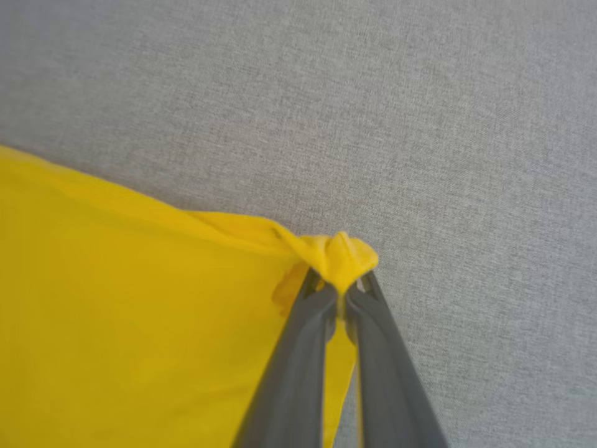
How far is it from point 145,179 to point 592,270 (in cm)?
22.9

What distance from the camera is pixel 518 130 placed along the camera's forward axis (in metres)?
0.151

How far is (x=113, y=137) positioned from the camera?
156 millimetres

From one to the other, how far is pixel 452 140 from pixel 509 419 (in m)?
0.139

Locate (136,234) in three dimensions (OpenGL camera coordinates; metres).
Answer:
(-0.070, -0.004, -0.139)

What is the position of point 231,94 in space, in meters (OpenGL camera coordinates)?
(-0.034, 0.066, -0.158)

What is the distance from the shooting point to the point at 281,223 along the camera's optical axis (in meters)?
0.147

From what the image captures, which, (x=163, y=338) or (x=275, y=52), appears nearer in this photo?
(x=163, y=338)

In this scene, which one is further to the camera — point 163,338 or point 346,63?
point 346,63

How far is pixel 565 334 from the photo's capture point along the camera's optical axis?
0.448 feet

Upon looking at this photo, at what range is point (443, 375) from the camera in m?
0.136

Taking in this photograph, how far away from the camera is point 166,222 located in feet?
0.455

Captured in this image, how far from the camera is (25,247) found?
142mm

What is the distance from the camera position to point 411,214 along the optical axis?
146 millimetres

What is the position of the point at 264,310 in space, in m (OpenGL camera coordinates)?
(-0.014, -0.038, -0.136)

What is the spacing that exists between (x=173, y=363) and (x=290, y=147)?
0.365 feet

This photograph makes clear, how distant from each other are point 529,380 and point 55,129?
262 millimetres

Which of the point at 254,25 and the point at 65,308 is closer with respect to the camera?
the point at 65,308

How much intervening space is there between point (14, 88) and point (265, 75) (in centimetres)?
12.8

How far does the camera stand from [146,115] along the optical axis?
0.157 meters

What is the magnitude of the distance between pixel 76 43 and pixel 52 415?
0.179 m
